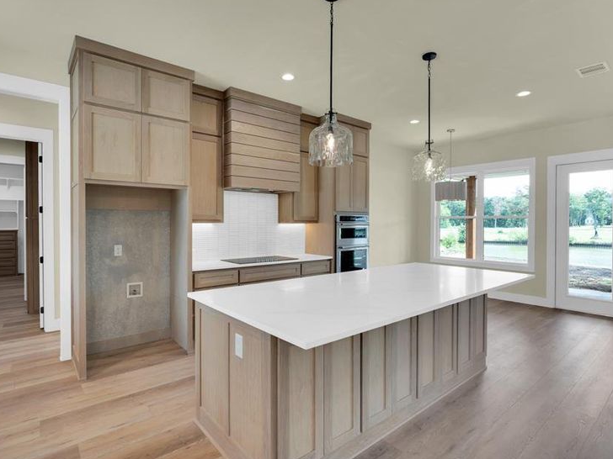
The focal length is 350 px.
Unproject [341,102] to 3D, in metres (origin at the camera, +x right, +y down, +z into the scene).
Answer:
(0.43, -1.54, 4.28)

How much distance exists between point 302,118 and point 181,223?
2184 mm

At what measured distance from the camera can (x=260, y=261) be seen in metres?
4.10

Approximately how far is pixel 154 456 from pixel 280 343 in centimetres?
110

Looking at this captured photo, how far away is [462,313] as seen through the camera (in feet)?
9.34

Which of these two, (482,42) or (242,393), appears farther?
(482,42)

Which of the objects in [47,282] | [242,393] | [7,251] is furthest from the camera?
[7,251]

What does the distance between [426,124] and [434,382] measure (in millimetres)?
3938

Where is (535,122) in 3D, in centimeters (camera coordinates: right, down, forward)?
(328, -154, 507)

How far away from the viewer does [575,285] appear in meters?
5.21

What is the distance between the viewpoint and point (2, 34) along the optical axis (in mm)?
2701

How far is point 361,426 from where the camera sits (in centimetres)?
201

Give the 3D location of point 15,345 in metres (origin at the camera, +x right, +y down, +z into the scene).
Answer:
(-3.06, 1.22, 3.63)

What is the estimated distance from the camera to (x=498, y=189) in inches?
235

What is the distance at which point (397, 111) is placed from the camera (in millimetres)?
4610

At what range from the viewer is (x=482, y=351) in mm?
3118

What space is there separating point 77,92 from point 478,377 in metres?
4.15

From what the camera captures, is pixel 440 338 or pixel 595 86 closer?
pixel 440 338

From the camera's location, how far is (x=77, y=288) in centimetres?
299

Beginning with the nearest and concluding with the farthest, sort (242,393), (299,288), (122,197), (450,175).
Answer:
(242,393) → (299,288) → (122,197) → (450,175)

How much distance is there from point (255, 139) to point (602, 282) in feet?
16.9

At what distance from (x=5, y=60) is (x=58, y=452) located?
322cm

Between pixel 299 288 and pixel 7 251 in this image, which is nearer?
pixel 299 288
